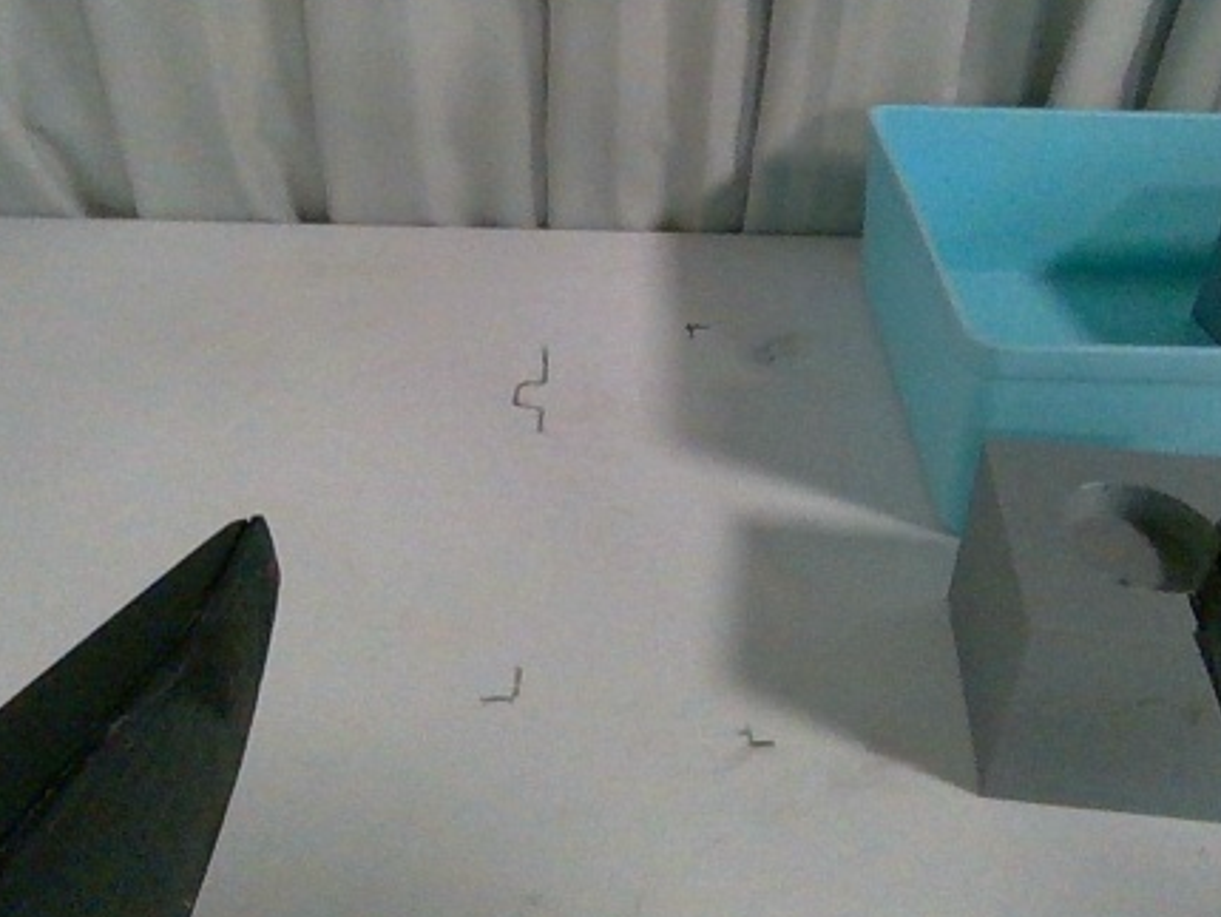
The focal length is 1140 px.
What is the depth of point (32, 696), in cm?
7.5
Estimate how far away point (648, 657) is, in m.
0.420
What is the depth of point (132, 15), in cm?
61.0
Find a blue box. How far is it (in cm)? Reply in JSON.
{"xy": [1037, 239], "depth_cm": 64.6}
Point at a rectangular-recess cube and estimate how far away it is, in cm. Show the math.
Pixel: (1080, 557)
Endpoints: (1096, 806), (1120, 452)
Apparent size = √((1120 - 1096)² + (806 - 452)²) = 355 px
Actual size ≈ 11.6 cm
Depth = focal length × actual size / apparent size = 1140 × 11.6 / 355 = 37.3 cm
